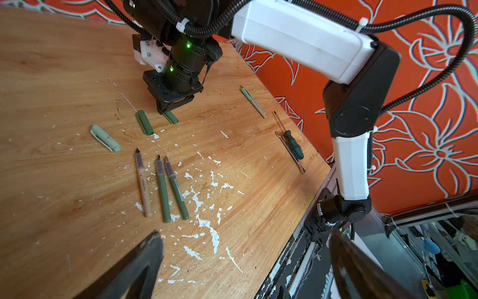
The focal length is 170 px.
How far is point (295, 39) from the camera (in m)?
0.22
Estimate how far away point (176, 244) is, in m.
0.28
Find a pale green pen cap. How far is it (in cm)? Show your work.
Pixel: (105, 134)
Edge pixels: (91, 127), (118, 150)
Size in pixels = sqrt((118 - 91)^2 + (150 - 127)^2) = 35 px
Real size ≈ 6.0 cm
Depth = focal length * real size / size in pixels = 170 * 6.0 / 35 = 29.1 cm
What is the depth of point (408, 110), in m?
0.56
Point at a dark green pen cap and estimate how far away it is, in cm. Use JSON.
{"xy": [144, 122], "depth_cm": 35.3}
